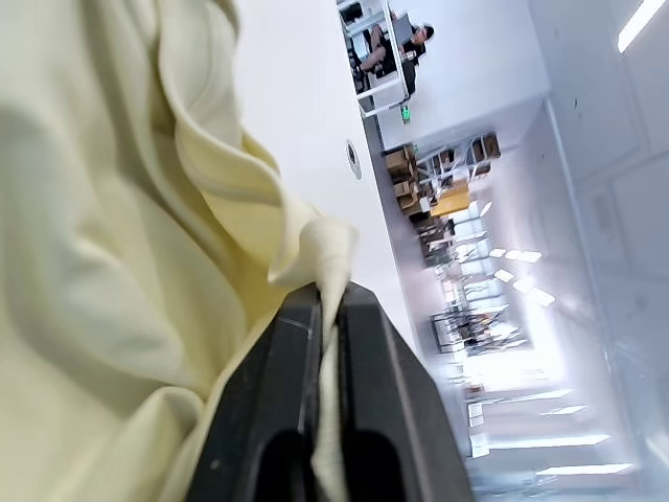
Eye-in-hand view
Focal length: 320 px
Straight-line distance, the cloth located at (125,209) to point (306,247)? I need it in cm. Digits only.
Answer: 6.2
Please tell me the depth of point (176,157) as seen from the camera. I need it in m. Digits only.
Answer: 0.120
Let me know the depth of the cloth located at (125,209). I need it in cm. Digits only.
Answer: 10.2
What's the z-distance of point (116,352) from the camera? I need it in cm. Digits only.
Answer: 8.4
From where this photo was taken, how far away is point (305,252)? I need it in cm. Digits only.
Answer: 9.0
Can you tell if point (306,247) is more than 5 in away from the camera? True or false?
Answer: False.
